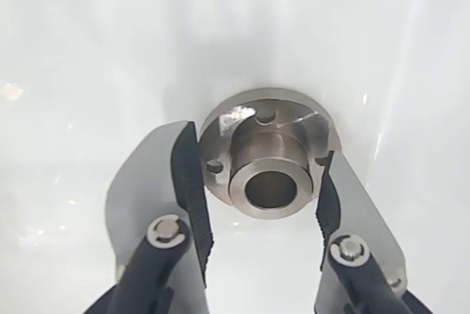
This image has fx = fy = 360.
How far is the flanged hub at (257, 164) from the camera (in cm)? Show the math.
True size: about 4.7 cm
Edges: (235, 207), (295, 91)
Apparent size = sqrt((295 - 235)^2 + (207 - 91)^2) = 131 px
Distance = focal length * true size / apparent size = 360 * 4.7 / 131 = 12.9 cm
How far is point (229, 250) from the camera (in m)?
0.183
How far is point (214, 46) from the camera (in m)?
0.118
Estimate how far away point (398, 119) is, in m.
0.138
